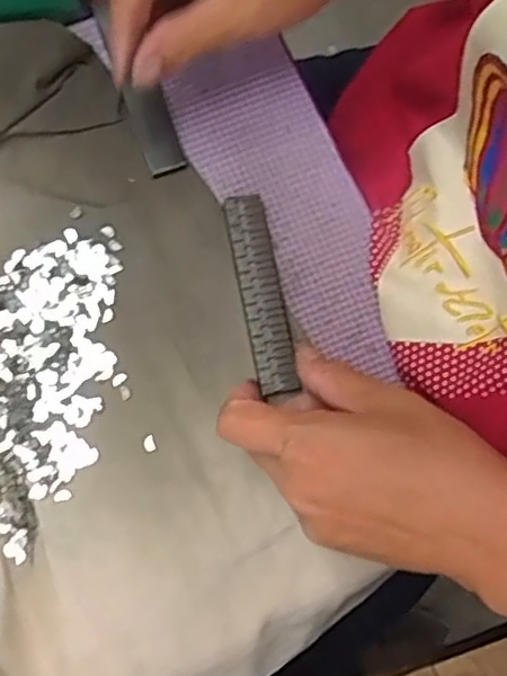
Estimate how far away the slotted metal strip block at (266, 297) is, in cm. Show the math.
Endpoints: (242, 195), (283, 399)
True span ≈ 10.1 cm
Apparent span = √((283 - 242)² + (399 - 195)²) = 208 px
Focal length ≈ 700 px
Depth = focal length · true span / apparent span = 700 · 10.1 / 208 = 34.0 cm
